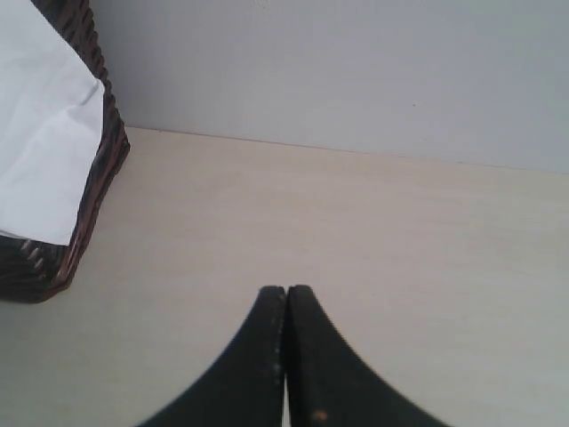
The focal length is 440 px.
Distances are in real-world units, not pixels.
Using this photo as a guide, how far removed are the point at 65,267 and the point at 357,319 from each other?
268mm

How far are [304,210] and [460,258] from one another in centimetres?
17.3

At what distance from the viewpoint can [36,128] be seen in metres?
0.265

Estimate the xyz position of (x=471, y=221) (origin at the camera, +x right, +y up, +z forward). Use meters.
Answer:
(0.216, -0.028, 0.503)

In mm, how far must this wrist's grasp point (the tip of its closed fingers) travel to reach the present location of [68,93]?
232

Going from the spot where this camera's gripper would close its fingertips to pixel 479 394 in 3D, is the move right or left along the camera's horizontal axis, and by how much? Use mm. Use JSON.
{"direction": "right", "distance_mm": 166}

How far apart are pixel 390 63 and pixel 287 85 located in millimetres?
112

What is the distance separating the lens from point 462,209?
51.4 cm

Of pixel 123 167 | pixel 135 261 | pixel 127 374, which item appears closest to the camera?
pixel 127 374

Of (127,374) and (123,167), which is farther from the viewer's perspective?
(123,167)

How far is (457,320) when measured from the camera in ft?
1.380

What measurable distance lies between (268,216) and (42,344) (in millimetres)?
240

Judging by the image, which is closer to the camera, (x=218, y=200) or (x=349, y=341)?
(x=349, y=341)

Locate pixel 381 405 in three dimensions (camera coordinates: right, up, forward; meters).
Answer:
(0.015, -0.031, 0.066)

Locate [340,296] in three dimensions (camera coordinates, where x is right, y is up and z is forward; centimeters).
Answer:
(5.6, -9.7, 42.7)

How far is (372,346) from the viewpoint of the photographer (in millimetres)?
397

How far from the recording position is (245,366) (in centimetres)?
7.8

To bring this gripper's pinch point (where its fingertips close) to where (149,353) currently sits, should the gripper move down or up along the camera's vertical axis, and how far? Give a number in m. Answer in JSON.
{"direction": "down", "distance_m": 0.100}

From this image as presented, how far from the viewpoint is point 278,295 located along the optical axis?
0.356ft

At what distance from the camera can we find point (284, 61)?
46.3 centimetres

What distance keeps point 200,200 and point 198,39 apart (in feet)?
0.559

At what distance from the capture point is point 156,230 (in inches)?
18.11

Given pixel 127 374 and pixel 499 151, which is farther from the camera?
pixel 499 151

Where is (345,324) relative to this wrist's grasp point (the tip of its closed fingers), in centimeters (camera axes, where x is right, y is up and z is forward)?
(5.7, -8.5, 28.8)

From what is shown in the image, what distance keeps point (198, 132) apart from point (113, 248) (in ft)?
0.611

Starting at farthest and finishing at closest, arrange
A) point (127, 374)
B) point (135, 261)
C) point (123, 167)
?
point (123, 167)
point (135, 261)
point (127, 374)

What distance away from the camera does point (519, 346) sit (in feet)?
1.341
